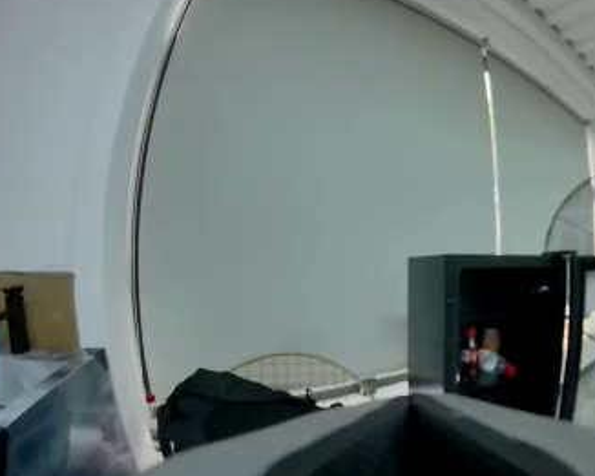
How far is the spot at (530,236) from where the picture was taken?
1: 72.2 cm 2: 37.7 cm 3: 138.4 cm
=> 3: 138.4 cm
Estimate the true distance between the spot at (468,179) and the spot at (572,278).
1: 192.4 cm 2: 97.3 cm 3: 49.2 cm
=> 2: 97.3 cm
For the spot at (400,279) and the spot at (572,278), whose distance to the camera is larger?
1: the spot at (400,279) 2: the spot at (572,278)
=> 1: the spot at (400,279)
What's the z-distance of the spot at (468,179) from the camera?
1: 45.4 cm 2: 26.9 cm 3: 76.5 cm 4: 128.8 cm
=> 4: 128.8 cm
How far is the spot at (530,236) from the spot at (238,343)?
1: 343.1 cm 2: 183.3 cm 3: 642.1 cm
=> 2: 183.3 cm
